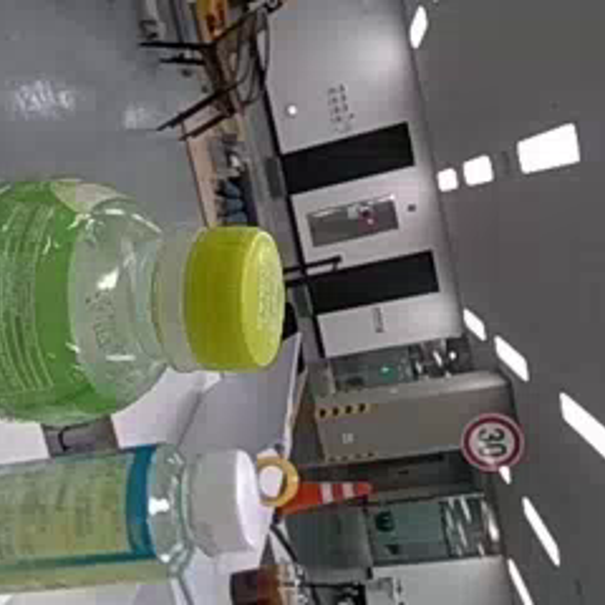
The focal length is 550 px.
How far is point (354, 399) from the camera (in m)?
8.137
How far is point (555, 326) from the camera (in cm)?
514.2
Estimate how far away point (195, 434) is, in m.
0.955
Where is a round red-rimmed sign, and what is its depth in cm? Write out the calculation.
Position in the image: (492, 439)
Edges: (492, 414), (492, 470)
Size in the image = 470 - 414 = 56 px
Physical size: about 45.4 cm
Distance from the camera = focal length * physical size / size in the image = 550 * 45.4 / 56 = 445.9 cm
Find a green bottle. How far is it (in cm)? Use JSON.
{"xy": [1, 298], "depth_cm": 11.6}
